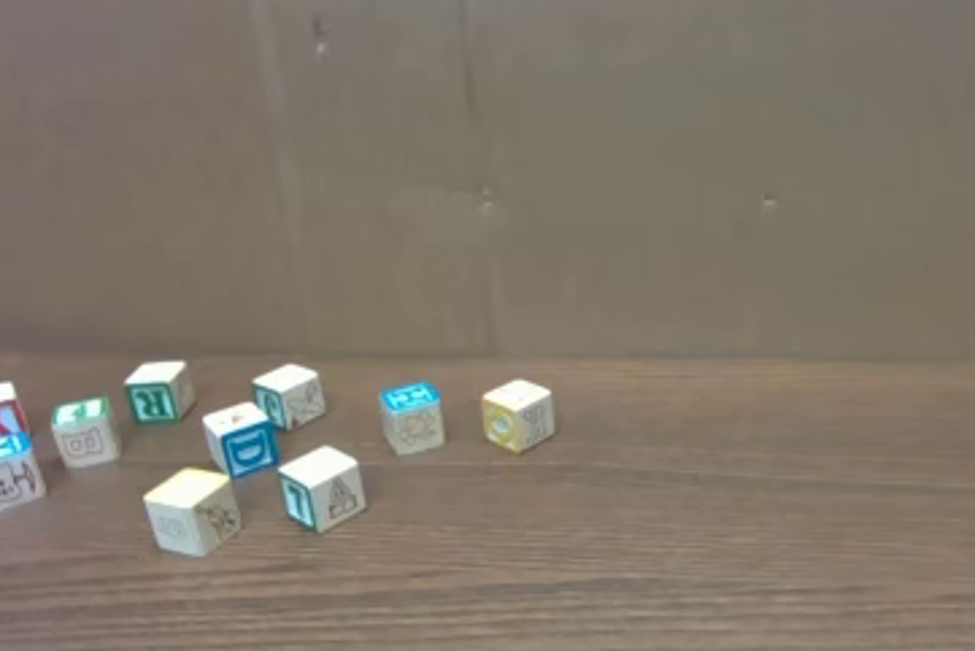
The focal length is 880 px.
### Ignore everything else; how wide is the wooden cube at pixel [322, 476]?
about 0.040 metres

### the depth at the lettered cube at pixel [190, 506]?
about 0.429 metres

